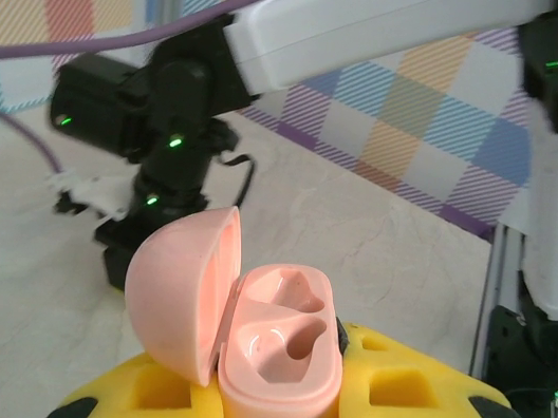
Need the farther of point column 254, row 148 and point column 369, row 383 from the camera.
point column 254, row 148
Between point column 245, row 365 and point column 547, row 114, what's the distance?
27.4 cm
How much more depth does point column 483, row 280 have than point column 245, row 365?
52.3 cm
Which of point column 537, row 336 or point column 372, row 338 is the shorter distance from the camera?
point column 372, row 338
